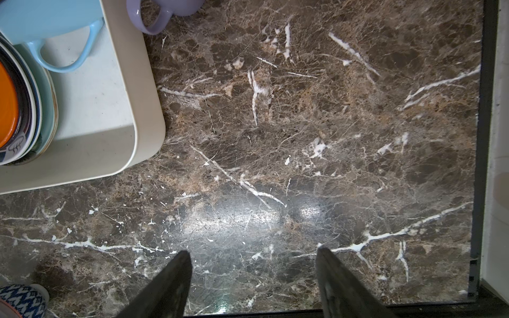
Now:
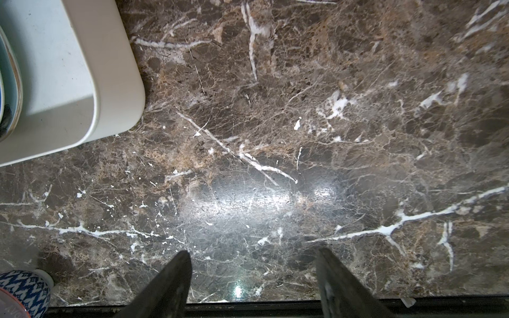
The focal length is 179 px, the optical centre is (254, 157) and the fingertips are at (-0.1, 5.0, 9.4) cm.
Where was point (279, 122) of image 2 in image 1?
[273, 158]
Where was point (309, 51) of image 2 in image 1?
[297, 108]
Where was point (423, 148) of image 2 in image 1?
[381, 183]
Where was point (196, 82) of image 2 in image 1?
[209, 123]
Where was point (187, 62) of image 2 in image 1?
[202, 108]
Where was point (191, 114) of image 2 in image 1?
[202, 147]
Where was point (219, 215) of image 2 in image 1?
[219, 233]
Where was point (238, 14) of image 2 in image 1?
[245, 78]
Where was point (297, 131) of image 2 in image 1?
[287, 166]
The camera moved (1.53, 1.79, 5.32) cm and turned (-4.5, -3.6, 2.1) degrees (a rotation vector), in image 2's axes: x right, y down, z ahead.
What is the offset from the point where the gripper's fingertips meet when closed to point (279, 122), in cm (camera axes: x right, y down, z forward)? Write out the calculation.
Match in image 1: (273, 158)
Lens distortion: small, but non-square pixels can throw off triangulation
Depth by eye ≈ 21.1 cm
Right of the camera ≈ 2.9 cm
Down from the camera ≈ -3.9 cm
Offset = (right, down, depth) - fingertips = (2.9, -3.9, 21.1) - (-0.1, 5.0, 9.4) = (3.0, -8.9, 11.7) cm
Would the fingertips close on that exact spot? no
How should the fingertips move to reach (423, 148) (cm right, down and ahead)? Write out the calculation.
Match in image 1: (381, 183)
Lens distortion: small
Without the rotation = (381, 183) rotated by (4.5, 3.6, -2.1) degrees = (398, 165)
Disparity in x = 398 - 423 = -25 px
Pixels from centre = 398 - 254 = 144 px
Depth = (focal length · move right - pixels from centre · move ahead) / disparity = (179 · 1.53 - 144 · 5.32) / (-25) = (273.87 - 766.08) / (-25) = -492.21 / (-25) = 19.7 cm
Right of the camera = (x - centre x) · depth / focal length = (423 - 254) · 19.7 / 179 = 18.6 cm
Down from the camera = (y - centre y) · depth / focal length = (148 - 157) · 19.7 / 179 = -1.0 cm
Offset = (right, down, depth) - fingertips = (18.6, -1.0, 19.7) - (-0.1, 5.0, 9.4) = (18.7, -6.0, 10.3) cm
Would the fingertips close on that exact spot? no
